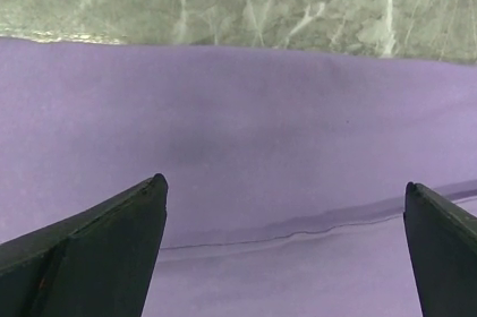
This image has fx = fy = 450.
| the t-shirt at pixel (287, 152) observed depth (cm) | 25 |
